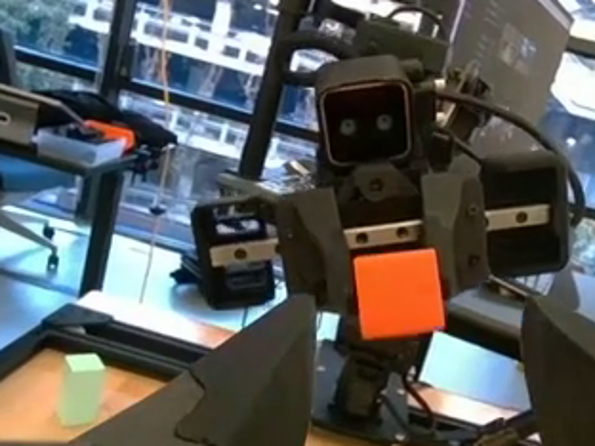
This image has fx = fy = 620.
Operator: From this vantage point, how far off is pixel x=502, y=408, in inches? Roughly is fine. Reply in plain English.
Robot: From the viewpoint of this photo, pixel x=502, y=408 is 32 in away.
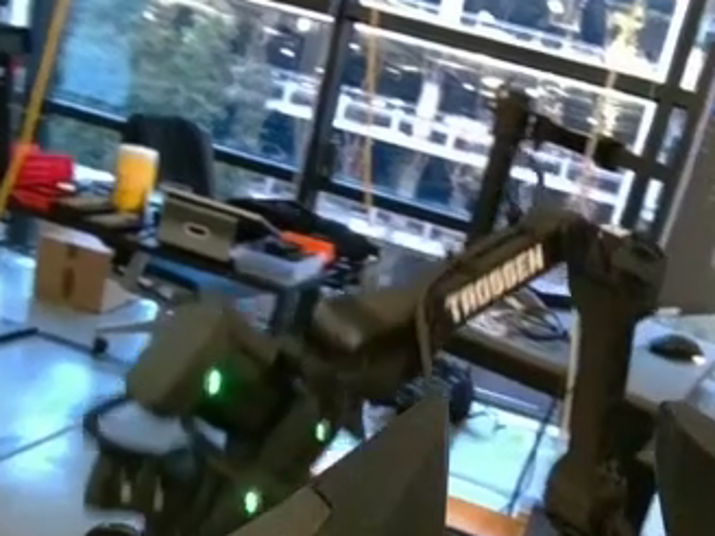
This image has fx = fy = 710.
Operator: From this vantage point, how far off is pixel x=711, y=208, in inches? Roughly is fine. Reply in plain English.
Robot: From the viewpoint of this photo, pixel x=711, y=208 is 38 in away.
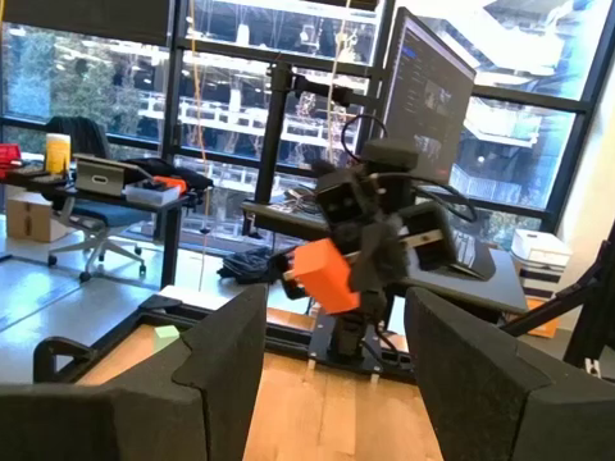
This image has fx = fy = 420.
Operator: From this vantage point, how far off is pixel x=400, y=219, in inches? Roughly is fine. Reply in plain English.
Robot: From the viewpoint of this photo, pixel x=400, y=219 is 17 in away.
